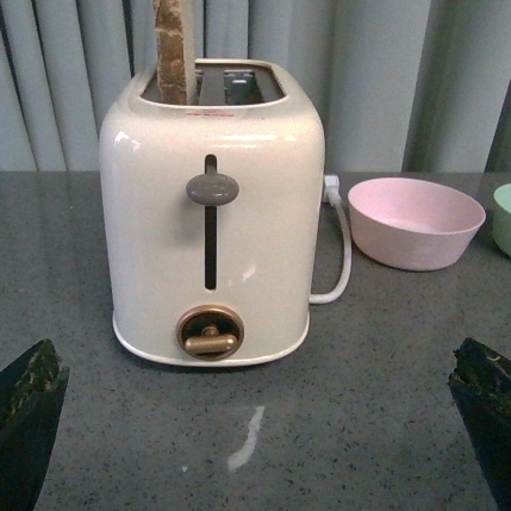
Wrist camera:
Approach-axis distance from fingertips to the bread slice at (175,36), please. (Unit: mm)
237 mm.
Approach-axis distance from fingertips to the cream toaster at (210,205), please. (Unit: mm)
116 mm.
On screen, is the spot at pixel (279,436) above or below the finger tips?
Below.
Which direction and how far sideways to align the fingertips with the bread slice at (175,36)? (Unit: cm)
Left: 2.8 cm.
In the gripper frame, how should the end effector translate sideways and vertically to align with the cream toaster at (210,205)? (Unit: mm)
Left: 7 mm and down: 21 mm.
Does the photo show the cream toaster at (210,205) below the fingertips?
No.
